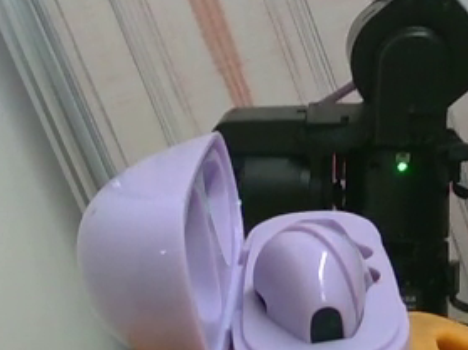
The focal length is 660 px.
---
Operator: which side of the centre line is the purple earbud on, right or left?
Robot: right
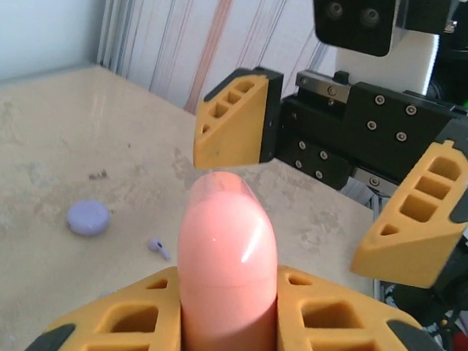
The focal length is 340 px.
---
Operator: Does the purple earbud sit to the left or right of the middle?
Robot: left
